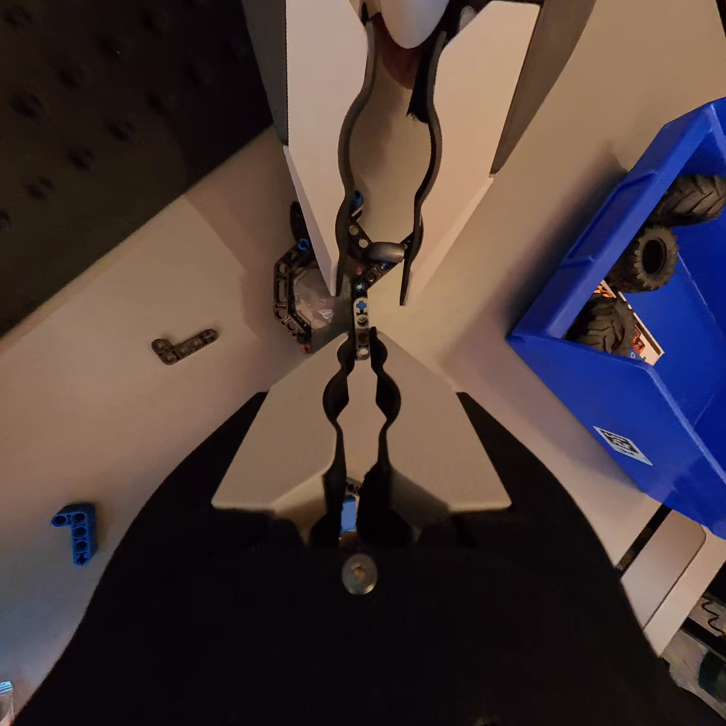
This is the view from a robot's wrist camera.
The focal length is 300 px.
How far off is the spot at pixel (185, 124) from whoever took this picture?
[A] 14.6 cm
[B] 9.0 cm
[A] 14.6 cm
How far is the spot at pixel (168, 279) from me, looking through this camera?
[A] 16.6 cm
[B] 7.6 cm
[A] 16.6 cm
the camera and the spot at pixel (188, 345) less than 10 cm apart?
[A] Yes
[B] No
[B] No
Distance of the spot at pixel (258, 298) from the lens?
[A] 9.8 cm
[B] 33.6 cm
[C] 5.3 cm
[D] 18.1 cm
[D] 18.1 cm
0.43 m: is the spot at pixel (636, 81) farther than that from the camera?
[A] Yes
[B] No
[B] No
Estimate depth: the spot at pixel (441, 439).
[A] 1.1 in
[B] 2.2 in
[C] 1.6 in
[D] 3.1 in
[D] 3.1 in
